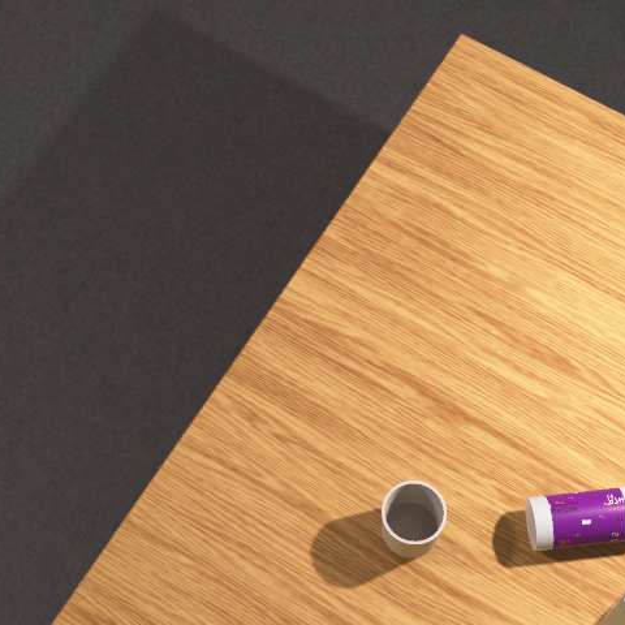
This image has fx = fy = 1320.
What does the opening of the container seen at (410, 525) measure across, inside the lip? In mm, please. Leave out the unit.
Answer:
51
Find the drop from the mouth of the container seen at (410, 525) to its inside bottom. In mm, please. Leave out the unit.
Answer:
58
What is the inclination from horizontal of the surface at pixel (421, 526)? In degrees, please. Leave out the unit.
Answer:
0
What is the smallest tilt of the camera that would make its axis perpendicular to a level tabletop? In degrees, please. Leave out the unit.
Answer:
23
